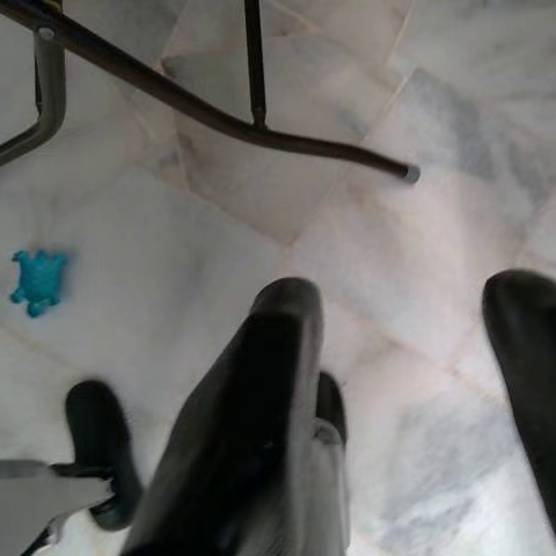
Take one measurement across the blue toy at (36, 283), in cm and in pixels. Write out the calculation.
Real size: about 9.0 cm
Opposite edges: (32, 316), (41, 251)
Size in the image = sqrt((41 - 32)^2 + (316 - 251)^2) = 66 px
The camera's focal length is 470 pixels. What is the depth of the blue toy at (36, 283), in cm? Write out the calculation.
Depth = focal length * real size / size in the image = 470 * 9.0 / 66 = 64.1 cm
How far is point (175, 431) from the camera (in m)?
0.07
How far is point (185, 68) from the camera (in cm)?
68.8
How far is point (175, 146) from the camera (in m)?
0.67
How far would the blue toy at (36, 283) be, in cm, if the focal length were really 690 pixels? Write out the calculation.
Depth = focal length * real size / size in the image = 690 * 9.0 / 66 = 94.1 cm
